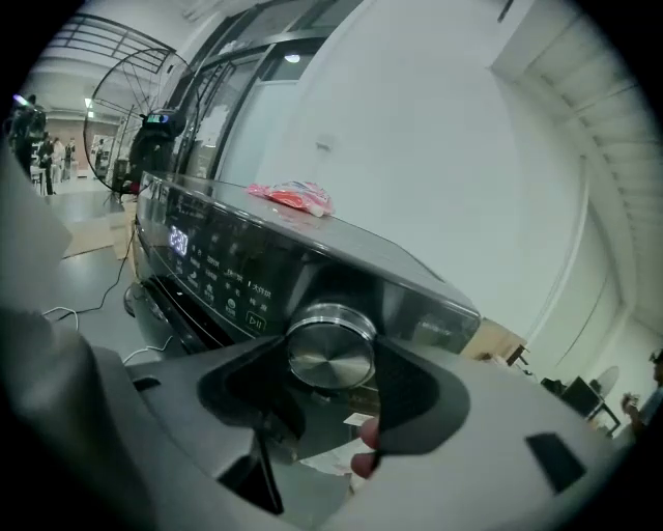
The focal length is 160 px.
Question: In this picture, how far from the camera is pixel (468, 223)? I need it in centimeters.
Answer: 64.6 centimeters

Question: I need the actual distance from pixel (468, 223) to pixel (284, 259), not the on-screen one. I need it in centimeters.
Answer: 94.1 centimeters

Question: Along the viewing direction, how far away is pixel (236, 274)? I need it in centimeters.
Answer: 10.1 centimeters

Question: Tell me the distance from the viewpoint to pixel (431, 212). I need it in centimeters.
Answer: 69.3 centimeters

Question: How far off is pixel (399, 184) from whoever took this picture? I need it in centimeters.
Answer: 70.5 centimeters

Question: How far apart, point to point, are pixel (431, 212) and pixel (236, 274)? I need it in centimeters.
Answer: 86.2 centimeters

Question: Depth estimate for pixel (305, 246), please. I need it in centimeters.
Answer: 11.2 centimeters

